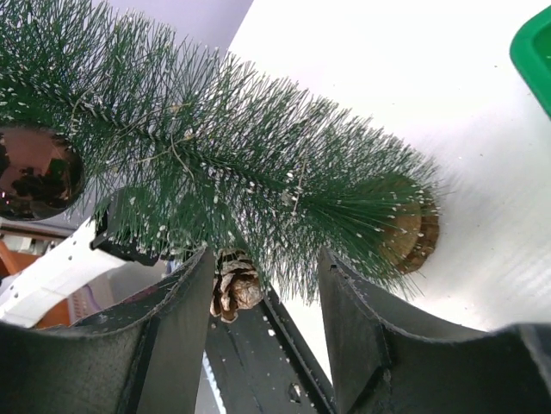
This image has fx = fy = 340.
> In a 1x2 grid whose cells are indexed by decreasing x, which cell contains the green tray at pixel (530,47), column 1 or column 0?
column 0
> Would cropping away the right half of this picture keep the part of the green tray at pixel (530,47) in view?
no
